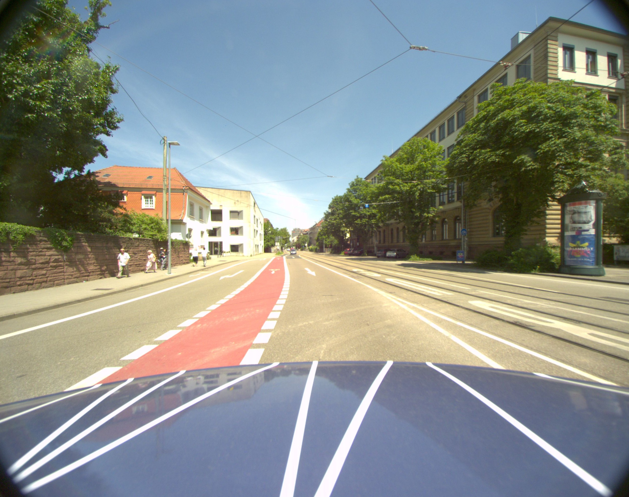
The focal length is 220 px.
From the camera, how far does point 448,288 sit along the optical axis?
9.07 metres

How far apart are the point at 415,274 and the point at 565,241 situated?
811 cm

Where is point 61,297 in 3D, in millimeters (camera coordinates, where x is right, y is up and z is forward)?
(-9492, -1727, 8257)

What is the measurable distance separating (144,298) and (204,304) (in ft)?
10.3

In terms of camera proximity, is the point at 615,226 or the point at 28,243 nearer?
the point at 28,243

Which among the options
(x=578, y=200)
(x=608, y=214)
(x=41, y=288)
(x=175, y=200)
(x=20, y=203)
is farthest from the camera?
(x=175, y=200)

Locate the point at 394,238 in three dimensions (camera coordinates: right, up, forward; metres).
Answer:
(15.31, 2.37, 43.12)

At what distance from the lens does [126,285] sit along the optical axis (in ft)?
35.3

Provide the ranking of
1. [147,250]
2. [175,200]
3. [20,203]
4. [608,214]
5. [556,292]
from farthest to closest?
[175,200] > [608,214] > [147,250] > [20,203] > [556,292]

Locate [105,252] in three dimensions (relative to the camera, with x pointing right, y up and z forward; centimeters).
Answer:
(-1143, -12, 1202)

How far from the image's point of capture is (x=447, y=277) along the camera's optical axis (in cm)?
1174

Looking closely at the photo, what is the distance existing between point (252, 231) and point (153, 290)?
37720 millimetres

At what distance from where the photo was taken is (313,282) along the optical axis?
11109mm

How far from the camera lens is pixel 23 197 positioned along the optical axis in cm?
1052

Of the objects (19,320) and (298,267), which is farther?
(298,267)

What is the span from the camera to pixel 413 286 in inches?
372

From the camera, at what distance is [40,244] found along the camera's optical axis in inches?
348

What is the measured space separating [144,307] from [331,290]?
650 centimetres

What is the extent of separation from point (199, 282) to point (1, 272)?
6.44 metres

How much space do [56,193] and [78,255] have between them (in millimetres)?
4239

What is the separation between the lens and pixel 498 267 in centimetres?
1540

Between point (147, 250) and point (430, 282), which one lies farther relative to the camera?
point (147, 250)

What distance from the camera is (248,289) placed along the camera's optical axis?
9532mm
